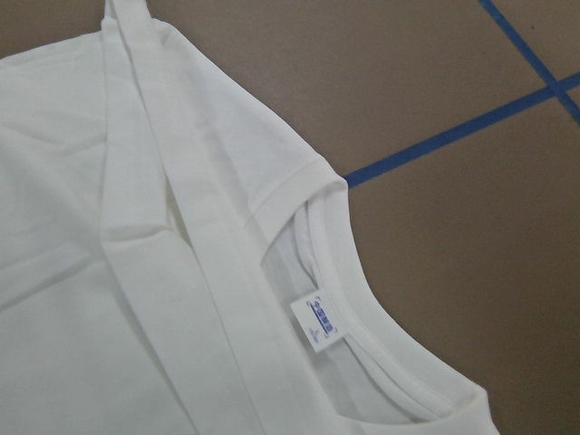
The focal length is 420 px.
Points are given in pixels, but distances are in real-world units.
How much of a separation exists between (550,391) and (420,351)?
0.264 ft

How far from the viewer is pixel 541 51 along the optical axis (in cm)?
33.8

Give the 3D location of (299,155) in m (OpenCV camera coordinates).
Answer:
(0.006, -0.042, 0.287)

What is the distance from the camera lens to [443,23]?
1.121 ft

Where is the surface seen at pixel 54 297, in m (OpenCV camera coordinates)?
(-0.139, 0.048, 0.245)

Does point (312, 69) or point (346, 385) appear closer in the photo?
point (346, 385)

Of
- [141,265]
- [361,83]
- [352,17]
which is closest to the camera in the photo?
[141,265]

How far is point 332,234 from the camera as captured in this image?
10.58 inches

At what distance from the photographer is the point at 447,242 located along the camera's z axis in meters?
0.275

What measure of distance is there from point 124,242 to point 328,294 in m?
0.130

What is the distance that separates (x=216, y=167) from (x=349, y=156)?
92 mm

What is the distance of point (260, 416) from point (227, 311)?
0.060 metres

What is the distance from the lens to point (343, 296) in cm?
25.5

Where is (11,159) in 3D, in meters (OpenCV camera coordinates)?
(-0.185, -0.037, 0.276)

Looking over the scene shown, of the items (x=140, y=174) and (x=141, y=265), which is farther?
(x=140, y=174)

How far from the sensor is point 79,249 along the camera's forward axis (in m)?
0.257

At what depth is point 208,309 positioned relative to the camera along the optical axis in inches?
9.68

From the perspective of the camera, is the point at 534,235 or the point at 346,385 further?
the point at 534,235

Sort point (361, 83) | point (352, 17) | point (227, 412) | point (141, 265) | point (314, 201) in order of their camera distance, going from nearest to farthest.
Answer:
point (227, 412)
point (141, 265)
point (314, 201)
point (361, 83)
point (352, 17)

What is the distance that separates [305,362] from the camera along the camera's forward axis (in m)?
0.238

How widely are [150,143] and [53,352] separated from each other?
0.464 ft

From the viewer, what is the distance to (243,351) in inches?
9.38

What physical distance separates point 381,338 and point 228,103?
0.621 feet
